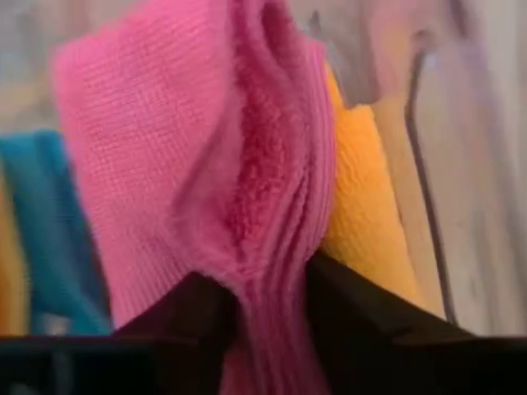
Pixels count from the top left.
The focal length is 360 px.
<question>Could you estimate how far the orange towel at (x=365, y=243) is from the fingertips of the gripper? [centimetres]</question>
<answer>The orange towel at (x=365, y=243) is located 2.8 centimetres from the end effector's fingertips.</answer>
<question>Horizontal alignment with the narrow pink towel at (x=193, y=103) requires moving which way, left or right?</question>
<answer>The side of the gripper that the narrow pink towel at (x=193, y=103) is on is the left.</answer>
